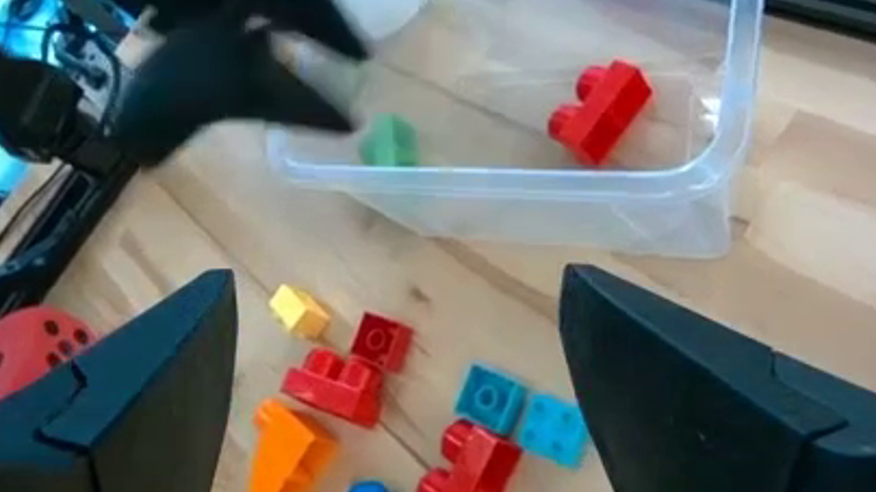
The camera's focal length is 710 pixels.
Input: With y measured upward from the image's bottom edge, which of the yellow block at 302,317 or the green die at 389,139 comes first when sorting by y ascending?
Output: The yellow block.
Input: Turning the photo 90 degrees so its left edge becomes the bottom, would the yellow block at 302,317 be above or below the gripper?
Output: Below.
